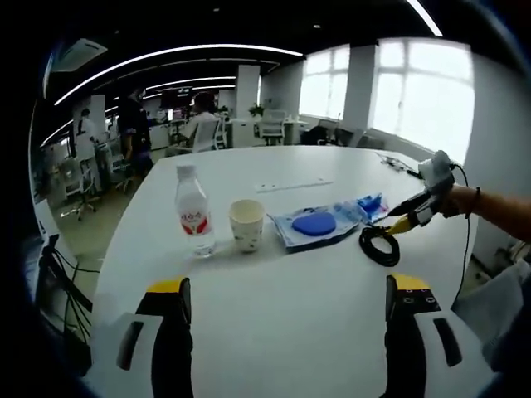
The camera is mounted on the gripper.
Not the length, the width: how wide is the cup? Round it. 2 in.
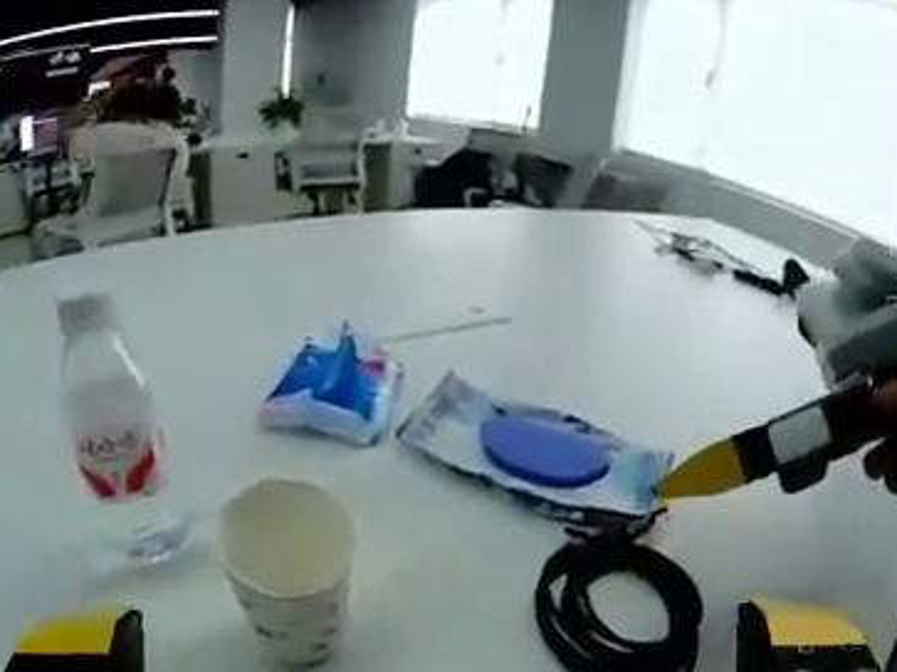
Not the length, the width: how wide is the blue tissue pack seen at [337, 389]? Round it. 4 in.
